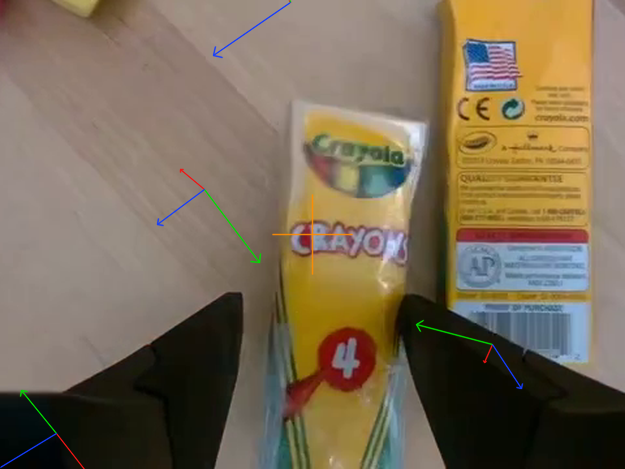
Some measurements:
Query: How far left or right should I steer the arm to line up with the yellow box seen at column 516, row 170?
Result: 4.9 centimetres right.
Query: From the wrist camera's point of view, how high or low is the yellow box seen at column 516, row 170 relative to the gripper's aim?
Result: 3.6 centimetres up.
